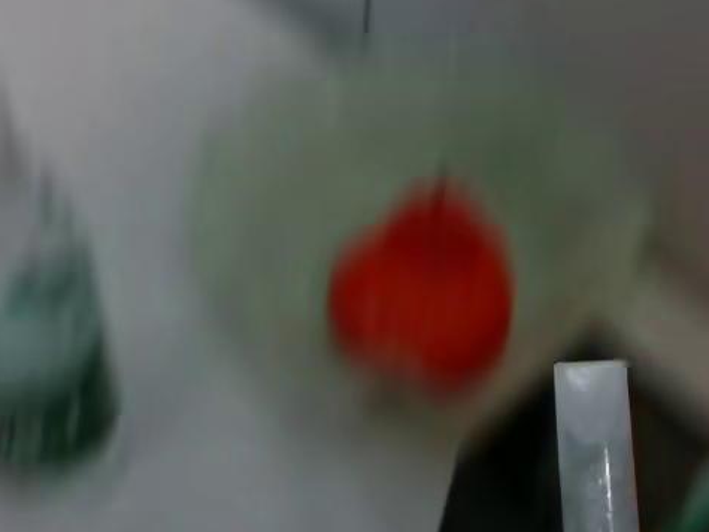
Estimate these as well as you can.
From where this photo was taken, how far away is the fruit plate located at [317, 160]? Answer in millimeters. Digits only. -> 481
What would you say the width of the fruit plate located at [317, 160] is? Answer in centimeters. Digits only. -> 22.2
